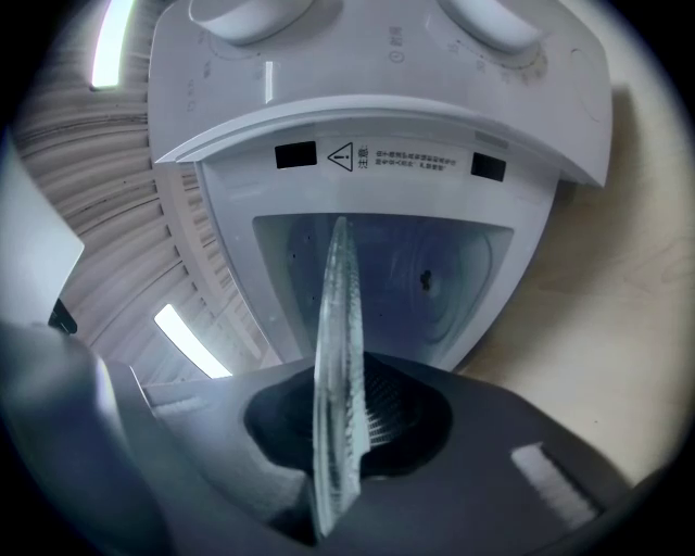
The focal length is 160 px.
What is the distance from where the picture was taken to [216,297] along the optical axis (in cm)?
153.3

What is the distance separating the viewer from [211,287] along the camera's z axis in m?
1.458

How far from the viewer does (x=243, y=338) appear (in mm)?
1981

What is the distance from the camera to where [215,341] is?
1.723 meters

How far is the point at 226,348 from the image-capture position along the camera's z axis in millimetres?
1906

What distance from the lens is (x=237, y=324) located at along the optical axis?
6.108 ft

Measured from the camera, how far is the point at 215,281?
4.970ft

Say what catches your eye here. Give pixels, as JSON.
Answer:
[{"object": "glass plate", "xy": [338, 305]}, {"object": "microwave", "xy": [381, 125]}]
